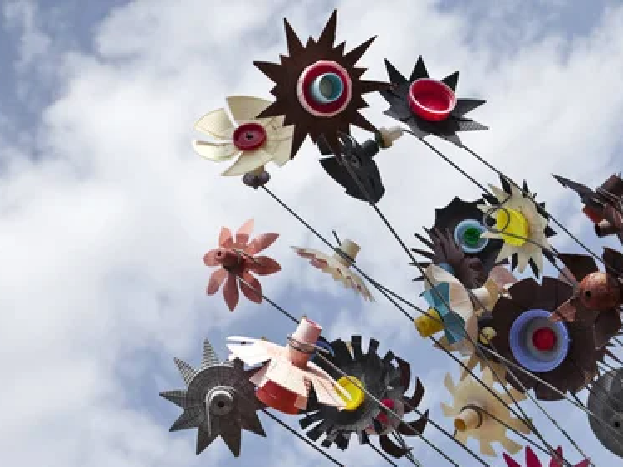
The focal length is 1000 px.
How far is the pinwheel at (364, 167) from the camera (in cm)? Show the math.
Edge pixels: (396, 126), (372, 205)
Real span ~ 30.7 cm
Span in pixels = sqrt((396 - 372)**2 + (205 - 126)**2) = 83 px
Depth = focal length * real span / span in pixels = 1000 * 30.7 / 83 = 369.9 cm
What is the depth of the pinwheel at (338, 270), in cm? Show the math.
Edge pixels: (292, 247), (373, 299)
Real span ~ 38.5 cm
Span in pixels = sqrt((373 - 292)**2 + (299 - 247)**2) = 96 px
Depth = focal length * real span / span in pixels = 1000 * 38.5 / 96 = 401.0 cm
